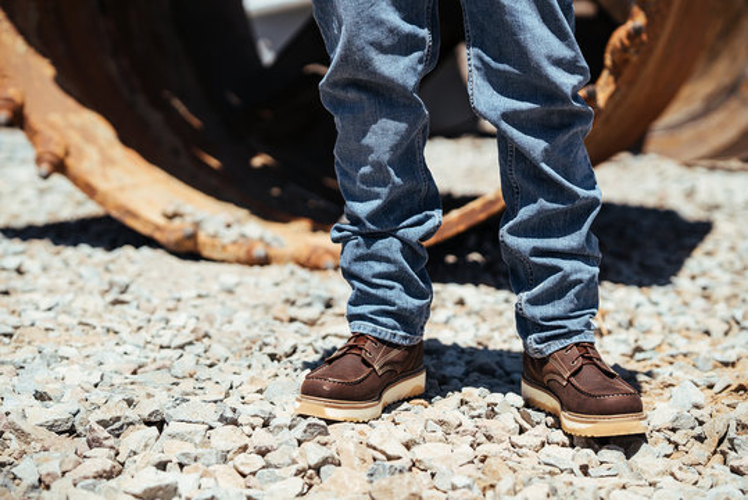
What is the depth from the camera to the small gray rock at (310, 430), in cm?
133.7
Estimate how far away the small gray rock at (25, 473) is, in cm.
116.9
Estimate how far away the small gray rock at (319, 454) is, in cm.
124.8
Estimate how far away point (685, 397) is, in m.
1.519
